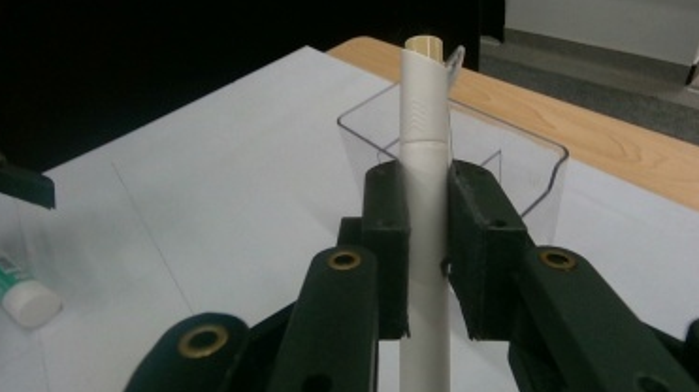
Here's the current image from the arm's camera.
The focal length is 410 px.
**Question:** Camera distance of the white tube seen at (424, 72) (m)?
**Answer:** 0.093

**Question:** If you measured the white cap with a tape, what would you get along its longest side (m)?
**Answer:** 0.034

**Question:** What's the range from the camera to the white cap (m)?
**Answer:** 0.293

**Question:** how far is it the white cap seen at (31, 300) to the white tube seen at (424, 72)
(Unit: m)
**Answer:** 0.352

